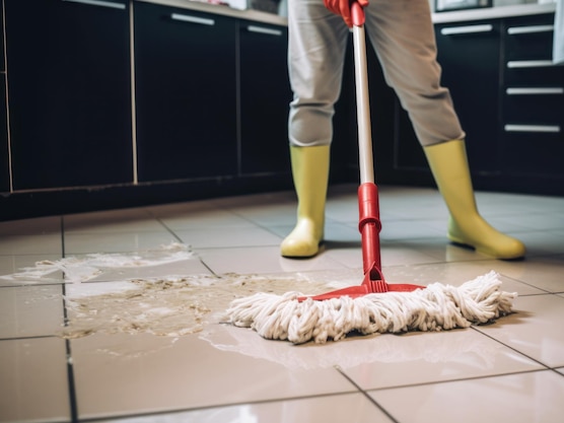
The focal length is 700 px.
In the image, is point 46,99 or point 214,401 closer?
point 214,401

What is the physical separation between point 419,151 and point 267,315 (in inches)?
97.4

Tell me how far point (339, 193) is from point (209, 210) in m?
0.79

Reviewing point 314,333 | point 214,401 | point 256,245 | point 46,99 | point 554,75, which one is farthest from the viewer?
point 554,75

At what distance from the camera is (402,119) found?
343 cm

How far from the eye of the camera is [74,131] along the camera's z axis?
7.88ft

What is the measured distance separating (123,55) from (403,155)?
1515 millimetres

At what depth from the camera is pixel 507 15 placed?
3.03 metres

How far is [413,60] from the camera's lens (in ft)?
5.63

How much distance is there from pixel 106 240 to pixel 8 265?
36 cm

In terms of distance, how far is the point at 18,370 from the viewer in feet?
3.01

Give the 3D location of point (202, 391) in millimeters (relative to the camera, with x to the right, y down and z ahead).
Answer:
(-98, 220, 857)

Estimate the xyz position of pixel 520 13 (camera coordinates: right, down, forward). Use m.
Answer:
(1.03, -0.86, 3.00)

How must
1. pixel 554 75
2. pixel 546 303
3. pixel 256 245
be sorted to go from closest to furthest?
pixel 546 303 → pixel 256 245 → pixel 554 75

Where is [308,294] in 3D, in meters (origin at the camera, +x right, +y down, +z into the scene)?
(0.05, 0.16, 1.32)

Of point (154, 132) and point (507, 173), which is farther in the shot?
point (507, 173)

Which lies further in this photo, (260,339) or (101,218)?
(101,218)

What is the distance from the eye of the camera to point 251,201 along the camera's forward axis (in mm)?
2840

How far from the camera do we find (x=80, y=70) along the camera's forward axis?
241 cm

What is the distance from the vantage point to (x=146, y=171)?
8.68 feet

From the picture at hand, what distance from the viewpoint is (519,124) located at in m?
3.08

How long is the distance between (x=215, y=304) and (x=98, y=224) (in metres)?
1.07

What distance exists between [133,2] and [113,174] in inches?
25.0
